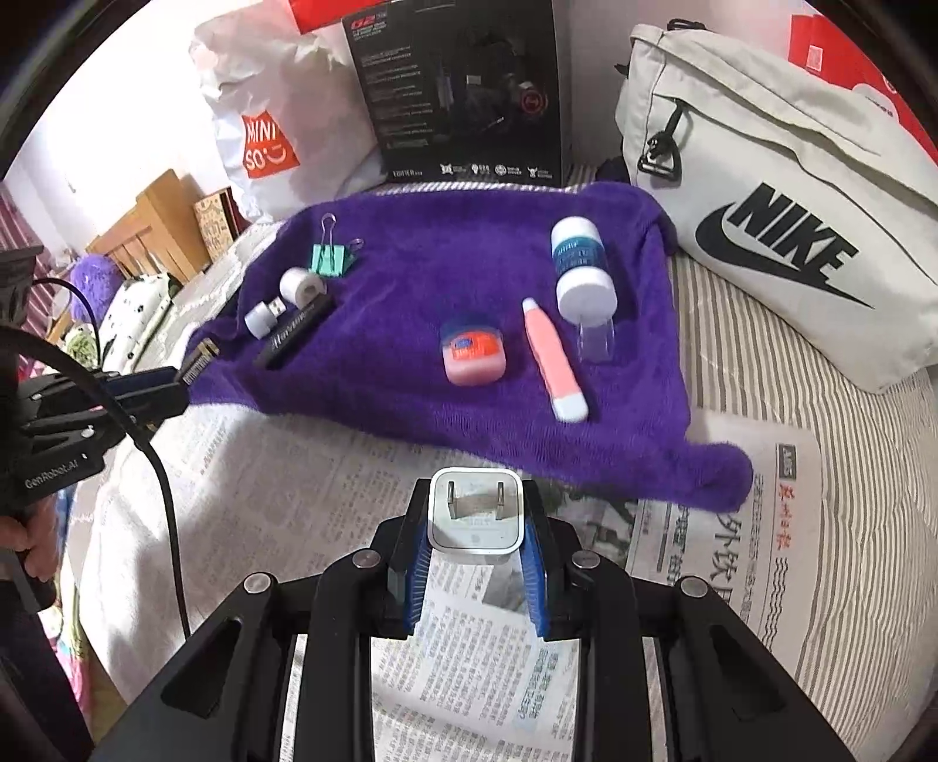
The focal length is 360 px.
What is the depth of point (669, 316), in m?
0.171
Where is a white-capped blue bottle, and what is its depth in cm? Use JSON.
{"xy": [581, 273], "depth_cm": 19.1}
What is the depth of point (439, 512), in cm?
10.1
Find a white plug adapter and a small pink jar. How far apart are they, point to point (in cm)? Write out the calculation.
White plug adapter: pixel (475, 516), depth ≈ 9.9 cm
Small pink jar: pixel (473, 353), depth ≈ 19.0 cm
Offset across the image ≈ 5.8 cm
Depth offset = 19.0 − 9.9 = 9.1 cm
Distance = √(offset across the image² + depth offset²) = √(5.8² + 9.1²) = 10.8 cm
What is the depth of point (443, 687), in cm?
12.3
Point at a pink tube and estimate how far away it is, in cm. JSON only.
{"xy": [554, 358], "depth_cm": 19.1}
